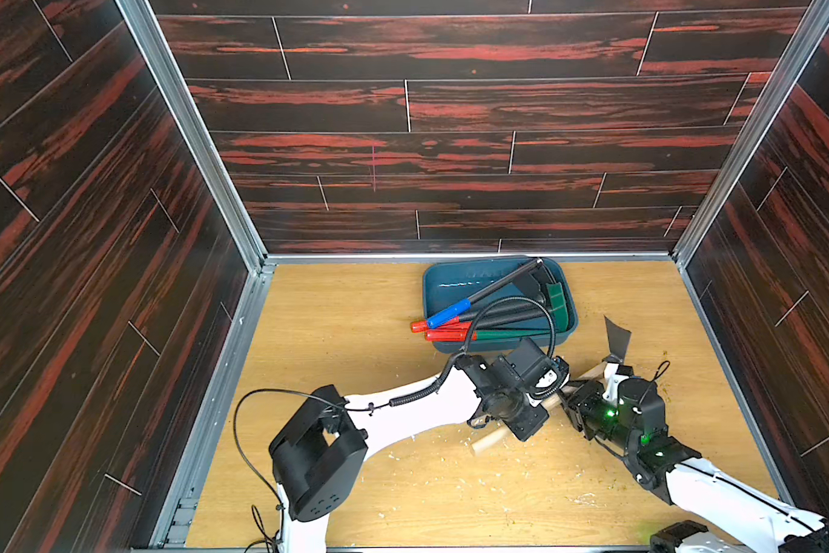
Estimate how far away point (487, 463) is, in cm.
88.1
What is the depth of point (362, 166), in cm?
102.6
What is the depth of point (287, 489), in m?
0.484
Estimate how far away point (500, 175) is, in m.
1.039
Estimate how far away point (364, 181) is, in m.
1.059
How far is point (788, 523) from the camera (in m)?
0.468
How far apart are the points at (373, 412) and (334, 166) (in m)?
0.709
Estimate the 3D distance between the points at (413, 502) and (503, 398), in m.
0.358
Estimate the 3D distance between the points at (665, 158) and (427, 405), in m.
0.844
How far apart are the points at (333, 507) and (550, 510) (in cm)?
48.3
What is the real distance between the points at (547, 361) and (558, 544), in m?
0.367
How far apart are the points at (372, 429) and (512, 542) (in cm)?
46.6
